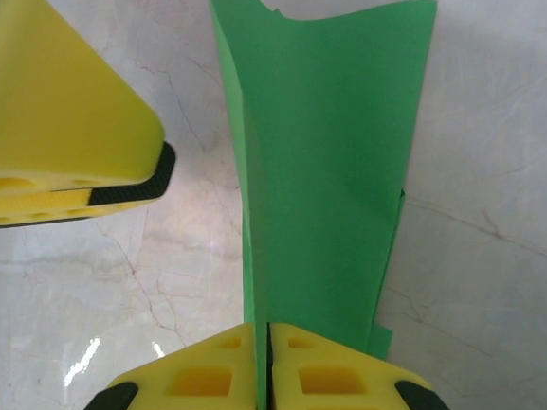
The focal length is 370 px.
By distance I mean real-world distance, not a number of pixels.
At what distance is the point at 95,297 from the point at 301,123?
0.14m

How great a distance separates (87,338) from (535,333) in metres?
0.19

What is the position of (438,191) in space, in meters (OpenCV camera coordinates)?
(0.046, -0.004, 0.104)

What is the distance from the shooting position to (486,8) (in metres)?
0.11

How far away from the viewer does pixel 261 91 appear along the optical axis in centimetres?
14.4

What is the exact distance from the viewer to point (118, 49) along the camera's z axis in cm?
22.9

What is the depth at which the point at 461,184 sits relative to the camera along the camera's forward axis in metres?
0.10

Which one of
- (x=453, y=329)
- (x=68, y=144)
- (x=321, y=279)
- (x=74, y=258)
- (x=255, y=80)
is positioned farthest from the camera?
(x=74, y=258)

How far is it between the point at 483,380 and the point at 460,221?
3.9 centimetres

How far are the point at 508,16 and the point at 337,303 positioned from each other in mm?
94

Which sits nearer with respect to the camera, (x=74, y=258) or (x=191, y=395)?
(x=191, y=395)

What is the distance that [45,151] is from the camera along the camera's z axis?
63 mm

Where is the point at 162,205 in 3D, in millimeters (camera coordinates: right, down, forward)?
(-52, 0, 172)

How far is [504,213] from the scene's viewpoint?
0.310 ft

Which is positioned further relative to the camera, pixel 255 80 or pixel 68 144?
pixel 255 80

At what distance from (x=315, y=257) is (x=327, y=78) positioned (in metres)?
0.06

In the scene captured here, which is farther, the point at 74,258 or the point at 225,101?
the point at 74,258

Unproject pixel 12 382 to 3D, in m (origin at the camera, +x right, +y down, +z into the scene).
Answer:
(-0.160, 0.109, 0.222)

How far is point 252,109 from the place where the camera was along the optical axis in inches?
5.66

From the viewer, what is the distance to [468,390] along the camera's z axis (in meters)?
0.09

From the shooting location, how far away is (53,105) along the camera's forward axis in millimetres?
64

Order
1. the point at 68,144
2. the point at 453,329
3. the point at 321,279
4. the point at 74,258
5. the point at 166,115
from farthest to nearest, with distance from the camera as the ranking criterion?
the point at 74,258 → the point at 166,115 → the point at 321,279 → the point at 453,329 → the point at 68,144

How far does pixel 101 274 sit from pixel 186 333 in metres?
0.07
